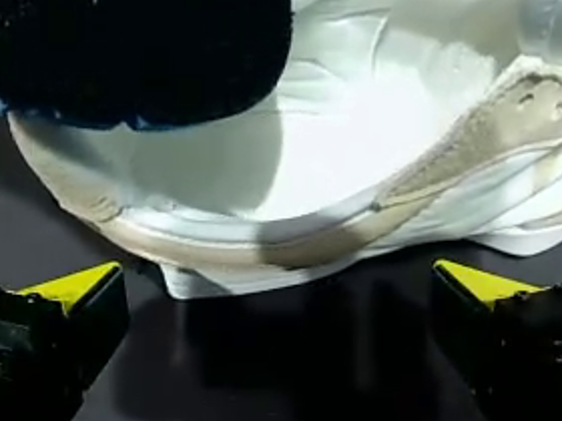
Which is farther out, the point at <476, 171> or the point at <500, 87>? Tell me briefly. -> Probably the point at <476, 171>.
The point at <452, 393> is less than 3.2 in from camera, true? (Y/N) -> N
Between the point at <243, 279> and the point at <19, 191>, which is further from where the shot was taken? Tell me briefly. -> Farther: the point at <19, 191>
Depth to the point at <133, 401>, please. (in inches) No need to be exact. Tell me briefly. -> 7 in, roughly.
